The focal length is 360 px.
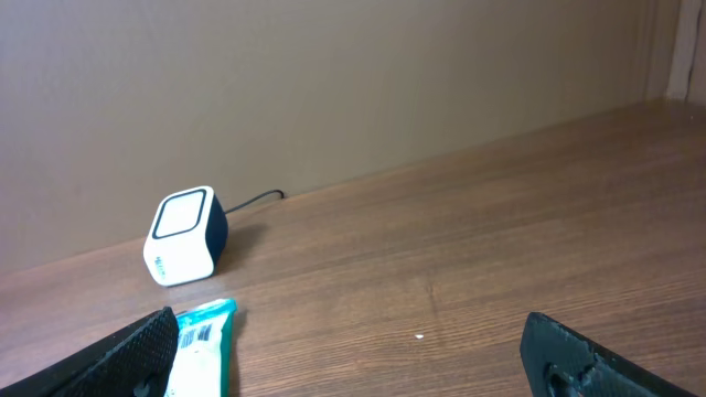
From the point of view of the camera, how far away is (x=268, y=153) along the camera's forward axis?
603 millimetres

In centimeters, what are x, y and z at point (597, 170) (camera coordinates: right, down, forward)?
(31.8, -3.4, 45.6)

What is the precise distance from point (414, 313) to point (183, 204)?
1.190 ft

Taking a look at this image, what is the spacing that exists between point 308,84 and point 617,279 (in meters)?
0.457

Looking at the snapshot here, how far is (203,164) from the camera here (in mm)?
606

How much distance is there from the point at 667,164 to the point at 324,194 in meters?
0.462

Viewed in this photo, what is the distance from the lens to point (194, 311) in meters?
0.383

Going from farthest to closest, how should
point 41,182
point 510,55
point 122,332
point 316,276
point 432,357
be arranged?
1. point 41,182
2. point 510,55
3. point 316,276
4. point 432,357
5. point 122,332

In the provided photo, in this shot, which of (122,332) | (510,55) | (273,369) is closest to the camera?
(122,332)

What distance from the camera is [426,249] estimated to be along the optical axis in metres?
0.406

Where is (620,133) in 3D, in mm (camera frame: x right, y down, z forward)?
(398, -93, 521)

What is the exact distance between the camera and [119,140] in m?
0.579

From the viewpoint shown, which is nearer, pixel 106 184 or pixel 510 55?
pixel 510 55

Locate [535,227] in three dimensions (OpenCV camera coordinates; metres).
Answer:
(0.203, 0.033, 0.389)

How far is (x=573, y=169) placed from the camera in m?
0.471

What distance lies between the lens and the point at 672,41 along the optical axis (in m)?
0.552

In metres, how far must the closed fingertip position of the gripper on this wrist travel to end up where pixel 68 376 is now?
0.059

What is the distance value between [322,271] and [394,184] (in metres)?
0.210

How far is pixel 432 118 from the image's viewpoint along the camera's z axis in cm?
58.9

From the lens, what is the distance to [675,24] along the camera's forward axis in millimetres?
541

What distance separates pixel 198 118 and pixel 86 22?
0.190m

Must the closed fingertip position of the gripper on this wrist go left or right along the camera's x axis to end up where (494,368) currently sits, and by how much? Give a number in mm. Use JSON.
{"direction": "right", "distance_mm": 107}

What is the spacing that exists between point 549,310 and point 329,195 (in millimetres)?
379

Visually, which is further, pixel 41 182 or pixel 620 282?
pixel 41 182

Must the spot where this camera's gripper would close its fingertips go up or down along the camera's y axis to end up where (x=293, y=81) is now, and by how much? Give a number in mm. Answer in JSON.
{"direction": "up", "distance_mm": 214}

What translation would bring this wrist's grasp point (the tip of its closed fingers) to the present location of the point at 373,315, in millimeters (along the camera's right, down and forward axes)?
(23, 78, 245)

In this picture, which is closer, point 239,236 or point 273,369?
point 273,369
